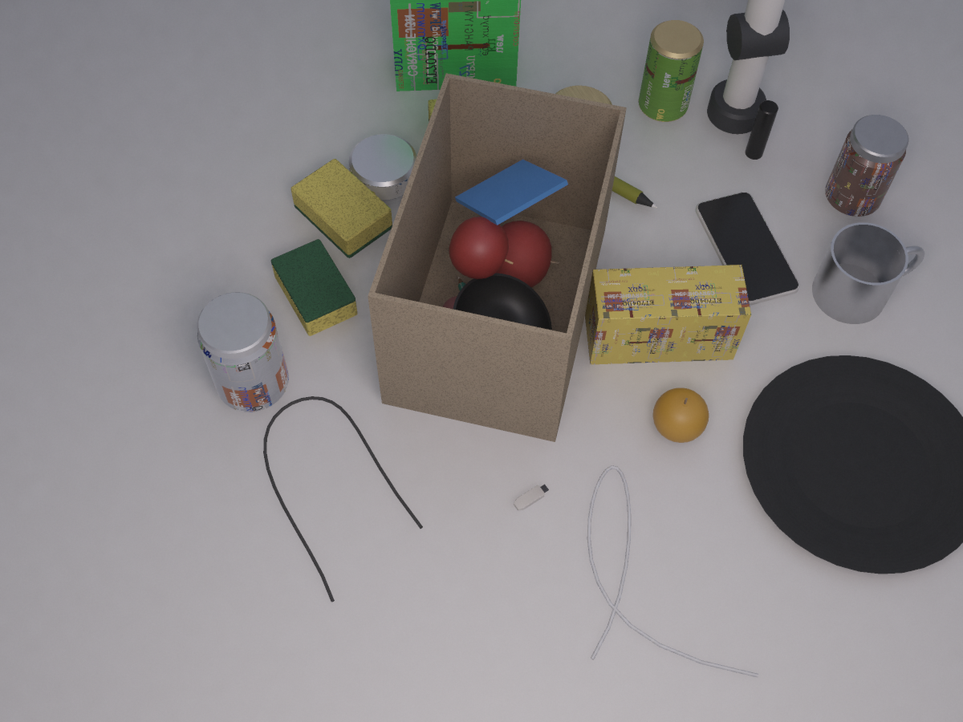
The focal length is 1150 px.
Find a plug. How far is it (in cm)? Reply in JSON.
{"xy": [530, 497], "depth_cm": 123.5}
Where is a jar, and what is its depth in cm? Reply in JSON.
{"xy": [867, 165], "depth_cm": 135.5}
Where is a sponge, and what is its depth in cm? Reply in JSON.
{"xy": [314, 287], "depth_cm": 133.4}
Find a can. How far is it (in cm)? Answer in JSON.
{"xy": [383, 164], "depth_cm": 142.8}
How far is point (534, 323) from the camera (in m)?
1.281
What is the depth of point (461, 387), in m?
1.221
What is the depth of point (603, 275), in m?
1.271
